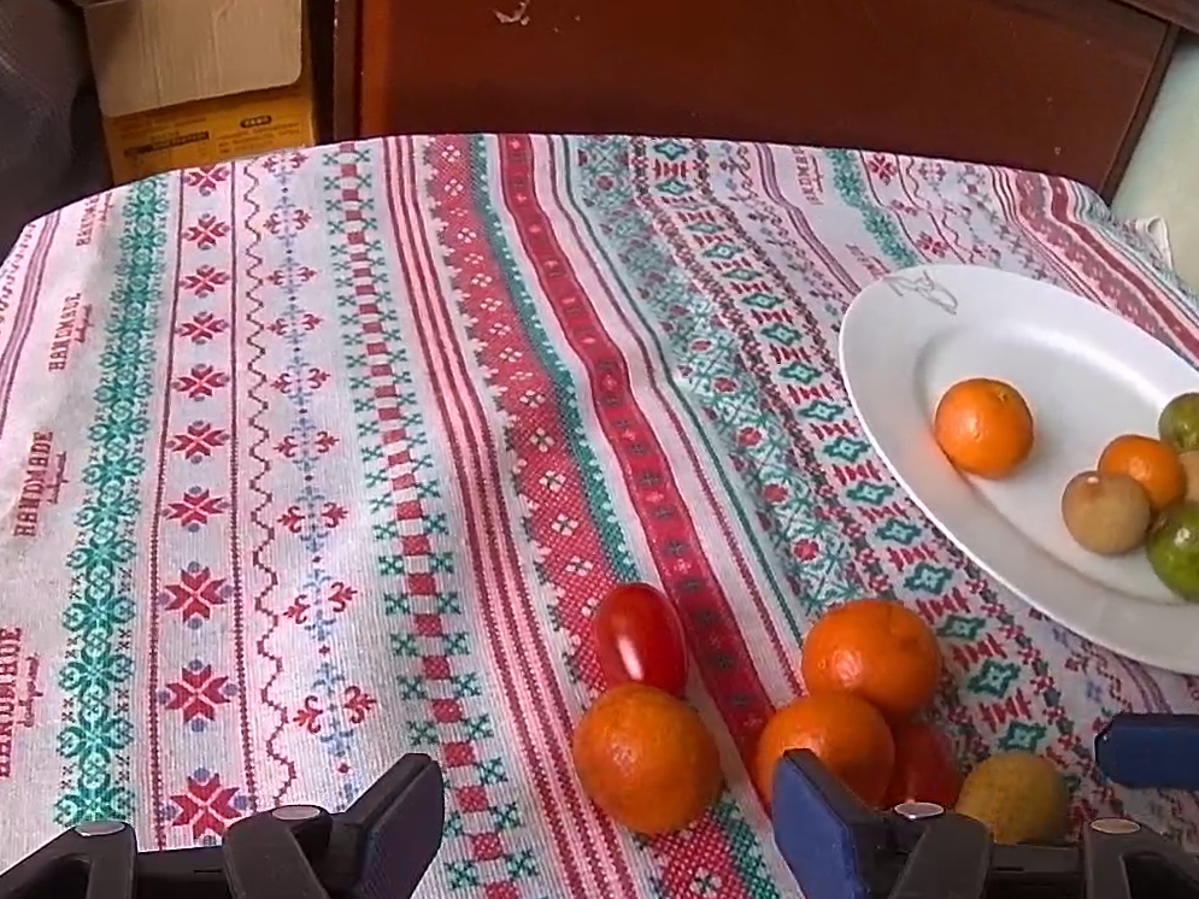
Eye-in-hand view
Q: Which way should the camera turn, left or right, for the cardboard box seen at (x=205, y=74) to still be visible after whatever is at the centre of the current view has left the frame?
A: left
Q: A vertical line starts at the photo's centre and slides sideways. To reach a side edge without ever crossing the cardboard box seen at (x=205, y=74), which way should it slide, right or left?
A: right
